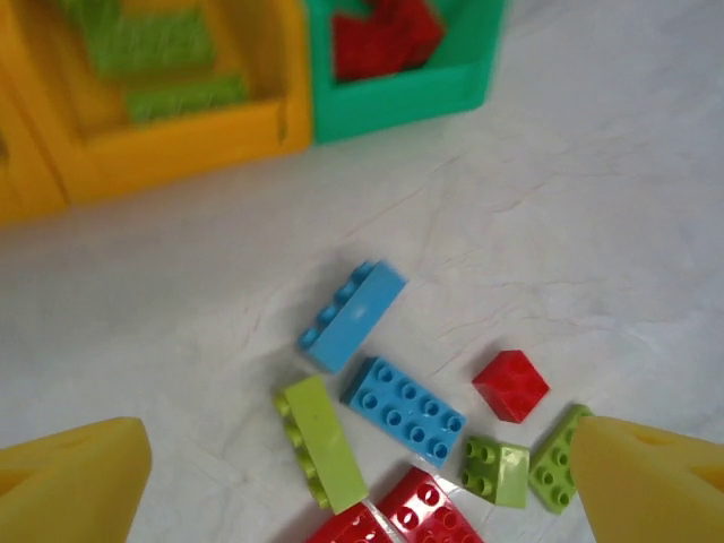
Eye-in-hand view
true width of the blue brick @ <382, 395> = 31 mm
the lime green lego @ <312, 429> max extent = 63 mm
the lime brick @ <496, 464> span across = 37 mm
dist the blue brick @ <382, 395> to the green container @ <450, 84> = 185 mm
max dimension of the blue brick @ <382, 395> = 66 mm
